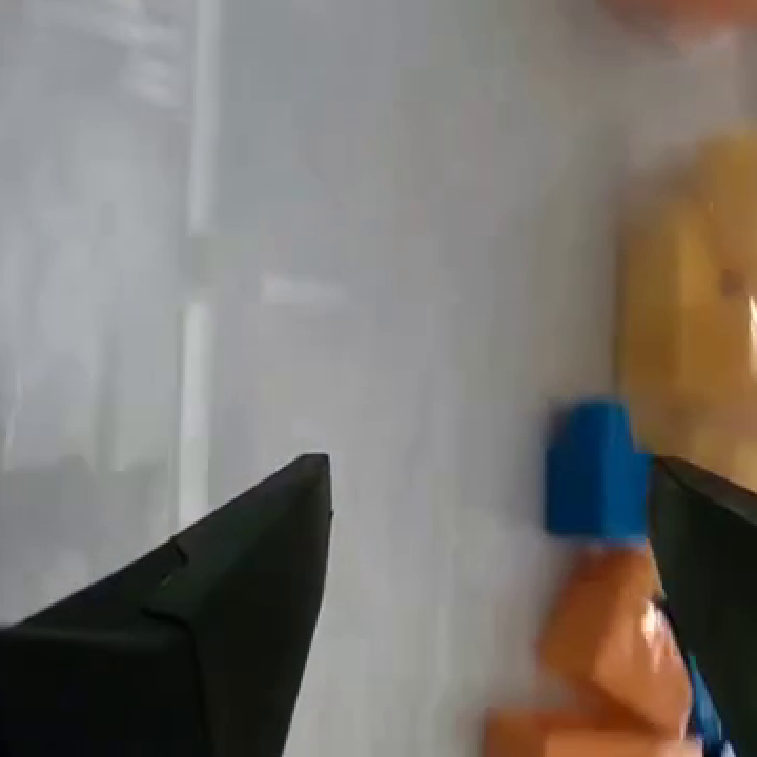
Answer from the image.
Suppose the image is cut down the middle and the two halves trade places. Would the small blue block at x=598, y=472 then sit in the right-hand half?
no

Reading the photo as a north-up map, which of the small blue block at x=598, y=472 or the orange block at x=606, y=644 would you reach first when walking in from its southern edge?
the orange block

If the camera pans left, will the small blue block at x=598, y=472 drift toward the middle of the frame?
no

